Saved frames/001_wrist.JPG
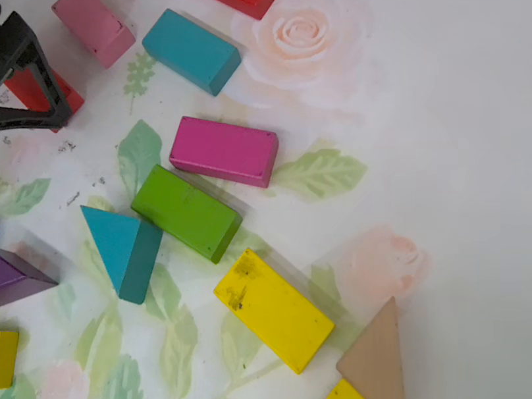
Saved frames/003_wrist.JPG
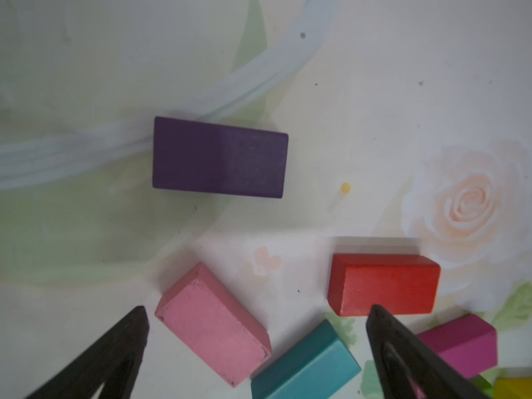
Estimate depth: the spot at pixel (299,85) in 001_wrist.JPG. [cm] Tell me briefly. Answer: 27.7 centimetres, roughly.
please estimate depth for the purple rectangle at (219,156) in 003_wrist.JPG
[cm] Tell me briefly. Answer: 10.2 centimetres.
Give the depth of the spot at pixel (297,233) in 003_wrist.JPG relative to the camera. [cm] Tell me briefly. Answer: It's about 12.7 centimetres away.
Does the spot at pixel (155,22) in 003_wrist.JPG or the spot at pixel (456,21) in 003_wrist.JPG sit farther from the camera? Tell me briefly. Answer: The spot at pixel (456,21) in 003_wrist.JPG is more distant.
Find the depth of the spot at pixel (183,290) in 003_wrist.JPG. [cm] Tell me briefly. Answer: 10.9 centimetres, roughly.
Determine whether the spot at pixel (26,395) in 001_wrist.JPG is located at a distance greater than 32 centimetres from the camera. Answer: No.
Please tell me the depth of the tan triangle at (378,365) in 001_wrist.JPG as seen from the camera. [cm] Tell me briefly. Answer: Approximately 19.8 centimetres.
